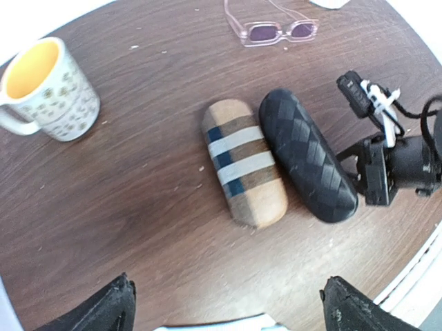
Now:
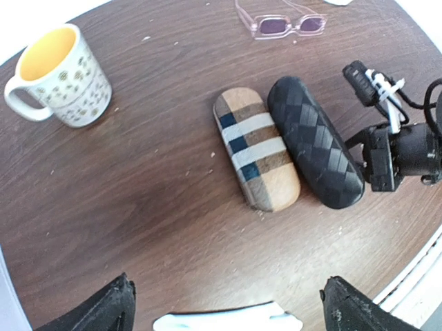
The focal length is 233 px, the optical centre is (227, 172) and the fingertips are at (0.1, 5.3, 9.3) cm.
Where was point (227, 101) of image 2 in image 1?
[215, 114]
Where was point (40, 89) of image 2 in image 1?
[26, 107]
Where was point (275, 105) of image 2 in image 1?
[267, 119]
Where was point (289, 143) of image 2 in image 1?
[281, 157]
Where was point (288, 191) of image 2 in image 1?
[274, 207]
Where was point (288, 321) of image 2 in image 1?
out of view
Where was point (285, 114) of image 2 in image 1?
[277, 128]
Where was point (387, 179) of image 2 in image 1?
[382, 194]
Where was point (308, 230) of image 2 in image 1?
[298, 243]
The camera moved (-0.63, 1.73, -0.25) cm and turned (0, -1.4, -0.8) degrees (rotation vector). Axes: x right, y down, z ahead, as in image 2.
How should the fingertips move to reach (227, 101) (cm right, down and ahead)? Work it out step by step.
Match in image 1: (215, 114)
Lens distortion: too large to triangulate
Depth: about 27.4 cm
Right of the camera: about 0.1 cm
Down from the camera: about -8.7 cm
From the fingertips = (right, down, depth) - fingertips = (0.1, -8.7, 27.4) - (0.1, 5.3, 9.3) = (0.0, -14.0, 18.1) cm
Would the fingertips close on that exact spot? no
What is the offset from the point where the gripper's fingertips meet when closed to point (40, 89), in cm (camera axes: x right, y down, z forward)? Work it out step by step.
Match in image 1: (26, 107)
Lens distortion: too large to triangulate
Depth: about 18.1 cm
Right of the camera: about -19.8 cm
Down from the camera: about -8.7 cm
From the fingertips = (right, down, depth) - fingertips = (-19.8, -8.7, 18.1) - (0.1, 5.3, 9.3) = (-19.9, -14.0, 8.8) cm
Would the fingertips close on that exact spot? no
